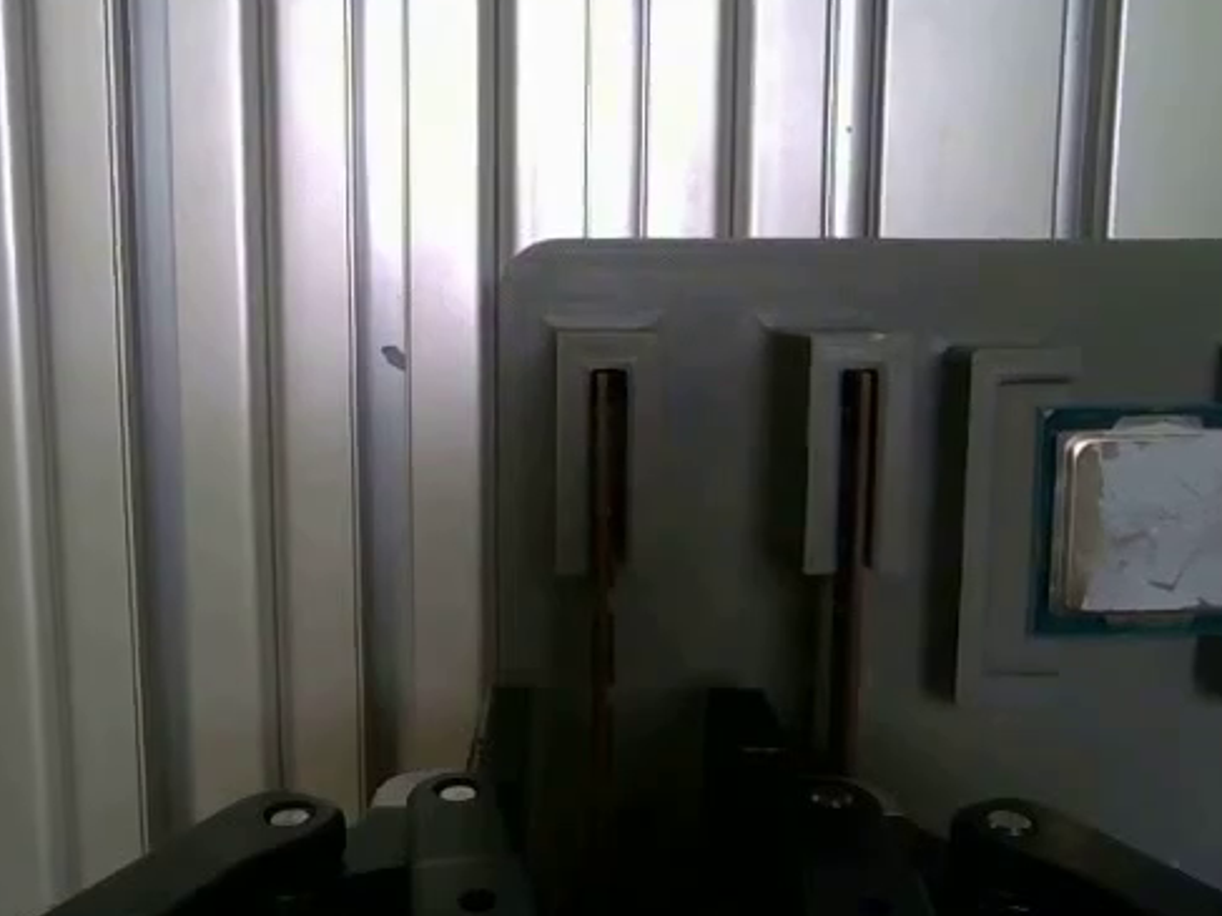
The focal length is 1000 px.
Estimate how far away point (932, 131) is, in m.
0.17
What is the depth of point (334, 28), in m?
0.17
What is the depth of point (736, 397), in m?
0.16
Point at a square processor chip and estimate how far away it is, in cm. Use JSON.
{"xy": [1147, 518], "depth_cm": 15.3}
